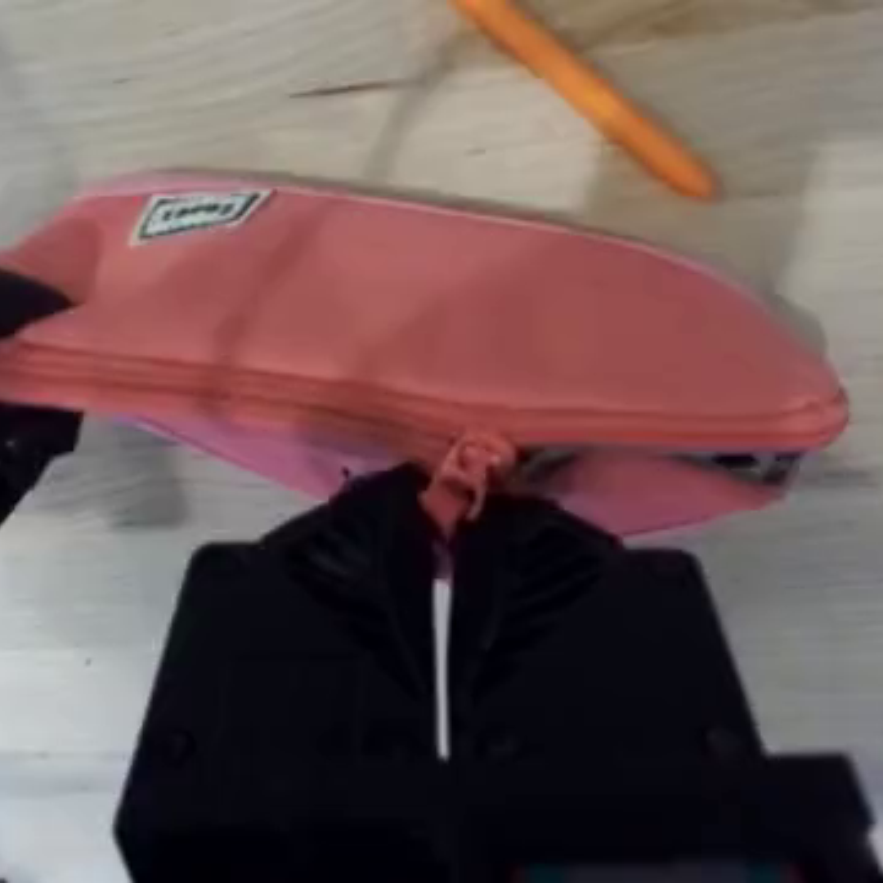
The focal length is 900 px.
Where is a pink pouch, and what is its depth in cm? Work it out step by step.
Position in the image: (315, 327)
Endpoints: (73, 301), (844, 423)
Span in the image = sqrt((844 - 73)**2 + (423 - 301)**2) = 781 px
Real span ~ 19.1 cm
Distance = focal length * real span / span in the image = 900 * 19.1 / 781 = 22.0 cm
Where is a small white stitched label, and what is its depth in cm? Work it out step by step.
Position in the image: (177, 212)
Endpoints: (141, 221), (269, 196)
Span in the image = sqrt((269 - 141)**2 + (221 - 196)**2) = 130 px
Real span ~ 3.5 cm
Distance = focal length * real span / span in the image = 900 * 3.5 / 130 = 24.2 cm
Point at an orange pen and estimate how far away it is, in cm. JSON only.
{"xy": [675, 172], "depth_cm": 25.2}
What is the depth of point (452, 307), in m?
0.208
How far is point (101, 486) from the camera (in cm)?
31.7
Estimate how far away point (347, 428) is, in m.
0.208
